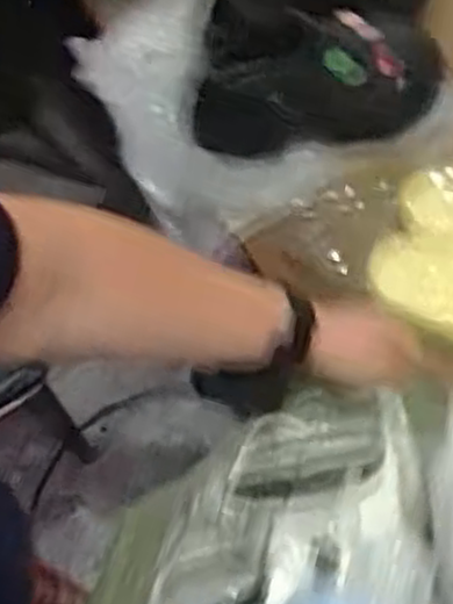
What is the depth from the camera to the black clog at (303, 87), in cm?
92.2
